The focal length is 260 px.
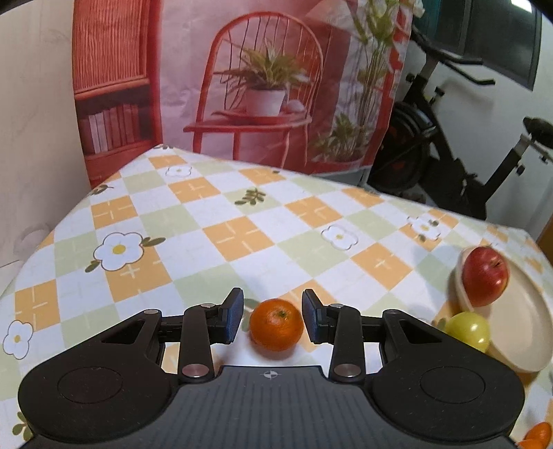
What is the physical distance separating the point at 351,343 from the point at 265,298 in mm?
141

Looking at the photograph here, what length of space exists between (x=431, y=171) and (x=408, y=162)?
135 mm

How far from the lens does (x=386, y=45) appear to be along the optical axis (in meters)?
0.78

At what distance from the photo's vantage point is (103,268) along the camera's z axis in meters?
0.20

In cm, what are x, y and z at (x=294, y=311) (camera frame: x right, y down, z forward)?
(1.5, 4.9, 15.9)

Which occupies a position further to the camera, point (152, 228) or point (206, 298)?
point (152, 228)

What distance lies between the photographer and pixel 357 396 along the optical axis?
0.165 feet

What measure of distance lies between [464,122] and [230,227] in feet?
4.74

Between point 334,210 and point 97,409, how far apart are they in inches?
12.77

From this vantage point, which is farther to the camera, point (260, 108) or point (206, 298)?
point (260, 108)

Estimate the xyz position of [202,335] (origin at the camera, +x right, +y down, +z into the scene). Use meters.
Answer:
(-0.023, 0.034, 0.079)

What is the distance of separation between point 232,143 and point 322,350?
2.227ft

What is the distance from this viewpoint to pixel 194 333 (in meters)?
0.08

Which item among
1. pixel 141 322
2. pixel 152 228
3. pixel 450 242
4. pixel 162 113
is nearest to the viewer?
pixel 141 322

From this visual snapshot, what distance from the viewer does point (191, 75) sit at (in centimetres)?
53.0

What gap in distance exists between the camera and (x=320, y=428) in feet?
0.14

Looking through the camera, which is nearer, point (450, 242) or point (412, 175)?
point (450, 242)

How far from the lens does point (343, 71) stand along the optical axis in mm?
772

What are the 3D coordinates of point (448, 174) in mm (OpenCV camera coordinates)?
(831, -279, 978)

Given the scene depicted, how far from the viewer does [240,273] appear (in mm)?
226

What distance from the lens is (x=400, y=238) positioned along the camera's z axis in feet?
0.99

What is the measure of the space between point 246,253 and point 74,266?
0.574ft

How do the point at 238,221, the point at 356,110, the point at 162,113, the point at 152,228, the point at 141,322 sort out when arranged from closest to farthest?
1. the point at 141,322
2. the point at 152,228
3. the point at 238,221
4. the point at 162,113
5. the point at 356,110
